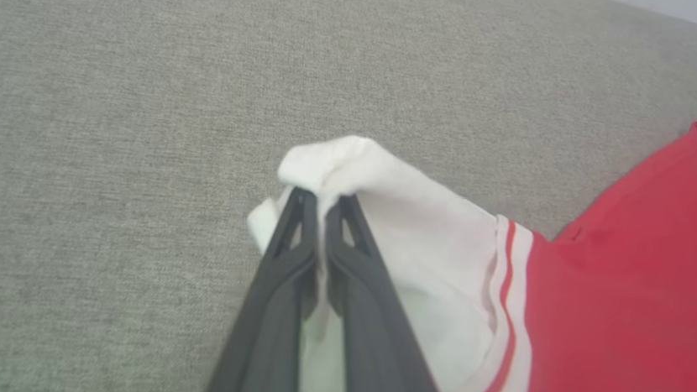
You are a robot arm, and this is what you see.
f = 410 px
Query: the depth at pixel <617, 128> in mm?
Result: 273
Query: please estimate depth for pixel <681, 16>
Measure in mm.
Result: 649
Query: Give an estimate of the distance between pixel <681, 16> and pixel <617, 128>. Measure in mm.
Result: 582
